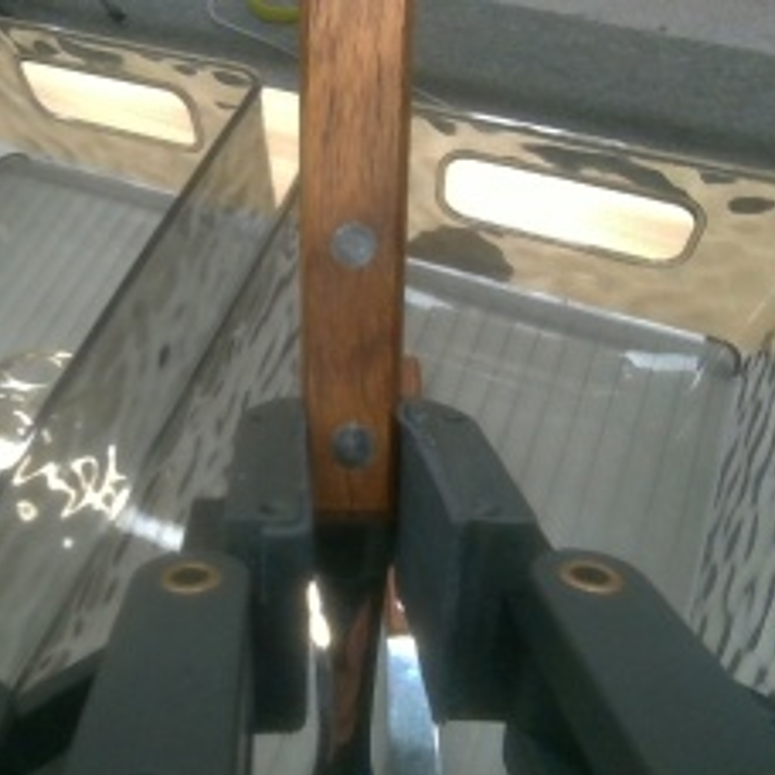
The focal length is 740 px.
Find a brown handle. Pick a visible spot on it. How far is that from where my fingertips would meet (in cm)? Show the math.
Where the fingertips would meet: at (342, 451), depth ≈ 11.2 cm
Brown handle: at (358, 457), depth ≈ 8.9 cm
Ahead = object depth - fingertip depth = 8.9 - 11.2 = -2.3 cm
Right of the fingertips ≈ 0.0 cm
Down from the fingertips ≈ -0.1 cm
Distance = √(ahead² + right² + down²) = √((-2.3)² + 0.0² + (-0.1)²) = 2.3 cm
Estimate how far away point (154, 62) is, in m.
0.273
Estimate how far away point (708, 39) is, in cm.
136.6
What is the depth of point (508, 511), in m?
0.072
